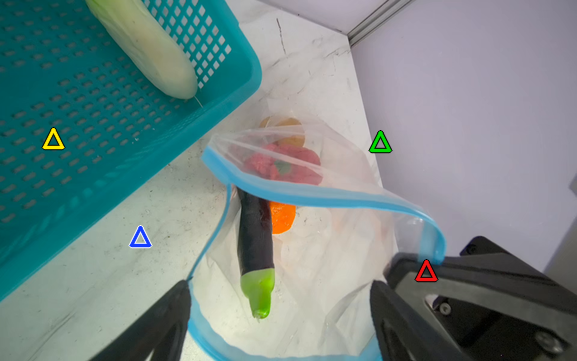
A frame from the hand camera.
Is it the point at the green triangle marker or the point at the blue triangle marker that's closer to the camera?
the point at the blue triangle marker

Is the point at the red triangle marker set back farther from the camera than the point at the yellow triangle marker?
no

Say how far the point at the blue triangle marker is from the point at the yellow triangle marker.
12.1 cm

